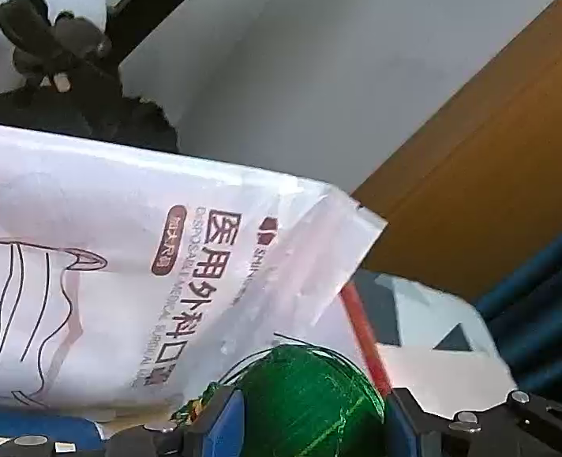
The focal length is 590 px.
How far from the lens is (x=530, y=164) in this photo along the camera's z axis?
2.195 ft

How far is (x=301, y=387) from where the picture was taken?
14.0cm

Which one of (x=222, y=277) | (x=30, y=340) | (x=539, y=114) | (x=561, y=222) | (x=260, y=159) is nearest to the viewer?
(x=30, y=340)

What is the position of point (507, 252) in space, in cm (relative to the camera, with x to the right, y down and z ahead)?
(32.8, 3.2, 81.4)

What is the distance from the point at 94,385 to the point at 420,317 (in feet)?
1.255

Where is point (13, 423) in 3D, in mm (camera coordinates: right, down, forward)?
(-105, 74, 203)

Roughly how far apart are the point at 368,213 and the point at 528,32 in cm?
45.4

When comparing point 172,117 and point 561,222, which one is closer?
point 561,222

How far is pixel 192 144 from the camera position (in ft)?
3.827

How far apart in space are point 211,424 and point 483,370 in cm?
50.6

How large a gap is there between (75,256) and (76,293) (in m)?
0.016

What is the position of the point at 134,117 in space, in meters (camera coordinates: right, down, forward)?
(-0.289, -0.220, 1.125)

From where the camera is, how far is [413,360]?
493mm

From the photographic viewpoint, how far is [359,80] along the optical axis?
80.3 centimetres

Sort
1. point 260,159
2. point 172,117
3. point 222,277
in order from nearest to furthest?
1. point 222,277
2. point 260,159
3. point 172,117

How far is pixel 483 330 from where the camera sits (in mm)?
619

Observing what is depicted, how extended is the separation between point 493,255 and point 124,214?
0.706 metres

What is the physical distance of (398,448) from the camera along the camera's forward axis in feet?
0.378

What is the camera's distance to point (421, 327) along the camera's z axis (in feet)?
1.770

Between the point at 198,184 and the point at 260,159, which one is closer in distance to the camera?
the point at 198,184

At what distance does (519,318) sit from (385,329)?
1.550ft

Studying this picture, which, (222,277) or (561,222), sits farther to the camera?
(561,222)

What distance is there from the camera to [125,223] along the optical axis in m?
0.208
